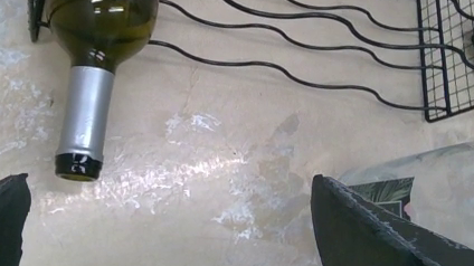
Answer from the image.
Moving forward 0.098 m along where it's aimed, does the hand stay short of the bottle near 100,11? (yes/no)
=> yes
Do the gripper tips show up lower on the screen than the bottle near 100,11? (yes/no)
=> yes
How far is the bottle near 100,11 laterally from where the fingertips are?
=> left: 0.052 m
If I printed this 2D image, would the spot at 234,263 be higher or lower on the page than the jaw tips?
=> lower
